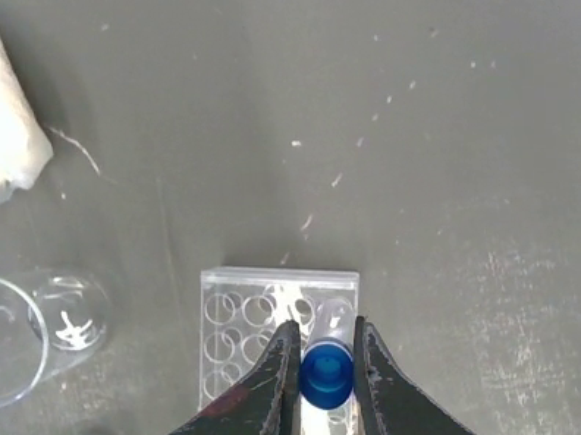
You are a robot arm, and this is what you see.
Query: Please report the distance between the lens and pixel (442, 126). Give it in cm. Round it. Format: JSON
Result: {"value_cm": 30}
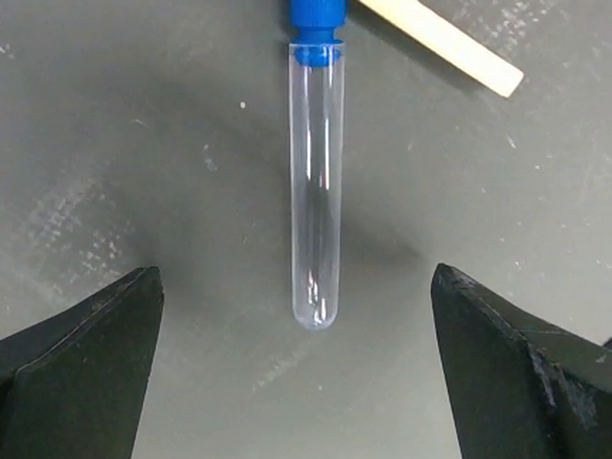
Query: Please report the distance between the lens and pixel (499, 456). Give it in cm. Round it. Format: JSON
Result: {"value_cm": 10}
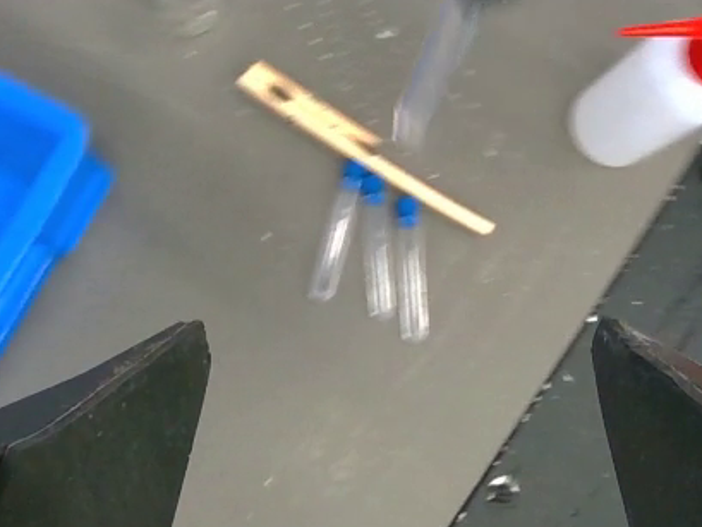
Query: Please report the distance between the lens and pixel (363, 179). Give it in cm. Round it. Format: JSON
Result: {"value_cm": 41}
